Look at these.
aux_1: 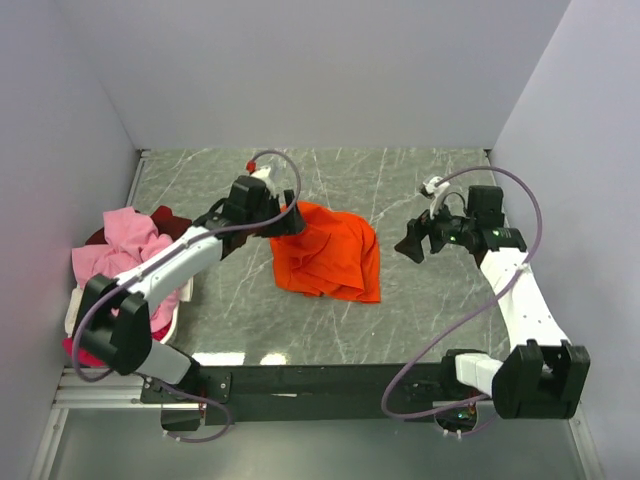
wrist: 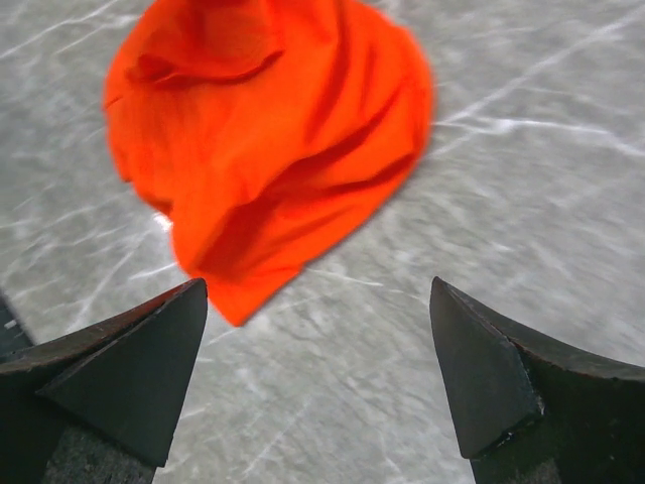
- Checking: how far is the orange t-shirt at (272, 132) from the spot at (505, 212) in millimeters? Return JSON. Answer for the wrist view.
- {"result_mm": 194}
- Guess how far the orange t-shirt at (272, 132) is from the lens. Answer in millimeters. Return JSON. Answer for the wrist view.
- {"result_mm": 281}
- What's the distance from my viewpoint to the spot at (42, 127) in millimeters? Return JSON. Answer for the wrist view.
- {"result_mm": 392}
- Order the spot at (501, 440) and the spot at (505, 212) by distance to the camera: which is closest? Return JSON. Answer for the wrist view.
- {"result": "spot at (501, 440)"}
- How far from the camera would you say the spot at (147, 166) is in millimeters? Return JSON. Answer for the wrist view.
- {"result_mm": 334}
